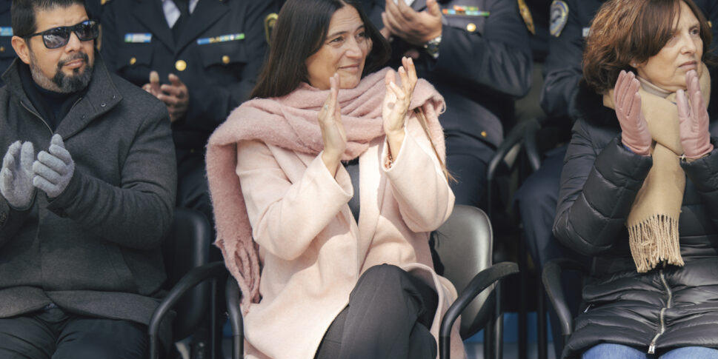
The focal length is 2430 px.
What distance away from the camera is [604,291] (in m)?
7.35

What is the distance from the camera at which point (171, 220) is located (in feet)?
25.3

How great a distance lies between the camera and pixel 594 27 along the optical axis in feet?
25.8

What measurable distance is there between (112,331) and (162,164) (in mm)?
775

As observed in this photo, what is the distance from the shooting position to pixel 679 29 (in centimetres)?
752

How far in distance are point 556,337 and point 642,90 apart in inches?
32.5

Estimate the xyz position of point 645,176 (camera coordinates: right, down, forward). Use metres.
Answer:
(0.82, -0.01, 6.98)

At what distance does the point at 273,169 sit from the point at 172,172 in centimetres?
52

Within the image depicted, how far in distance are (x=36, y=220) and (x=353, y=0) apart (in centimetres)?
124

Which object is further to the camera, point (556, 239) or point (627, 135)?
point (556, 239)

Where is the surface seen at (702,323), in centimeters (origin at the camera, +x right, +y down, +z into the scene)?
(97, 40, 686)

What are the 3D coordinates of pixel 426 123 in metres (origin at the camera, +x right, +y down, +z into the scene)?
(0.21, -0.18, 7.60)

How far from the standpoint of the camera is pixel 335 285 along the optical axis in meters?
7.11

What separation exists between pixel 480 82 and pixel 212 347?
2.23 m

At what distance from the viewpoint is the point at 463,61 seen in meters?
9.29

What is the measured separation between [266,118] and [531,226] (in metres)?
1.30

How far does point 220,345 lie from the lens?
778 cm

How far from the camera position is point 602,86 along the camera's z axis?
25.2 feet

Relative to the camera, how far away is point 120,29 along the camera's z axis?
1086 cm

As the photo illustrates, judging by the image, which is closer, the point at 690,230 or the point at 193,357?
the point at 690,230
